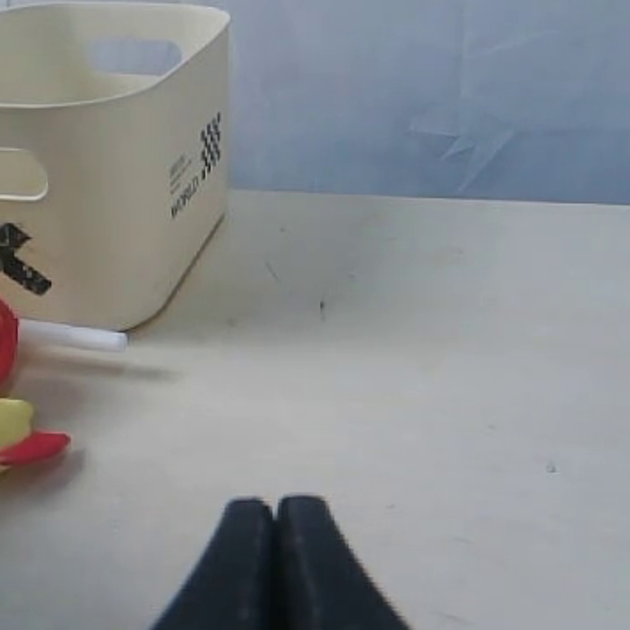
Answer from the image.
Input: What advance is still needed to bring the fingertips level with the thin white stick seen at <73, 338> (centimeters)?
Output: 36.9 cm.
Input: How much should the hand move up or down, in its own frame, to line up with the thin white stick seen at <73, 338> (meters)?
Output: 0.110 m down.
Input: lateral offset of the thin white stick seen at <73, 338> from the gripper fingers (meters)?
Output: 0.111 m to the left.
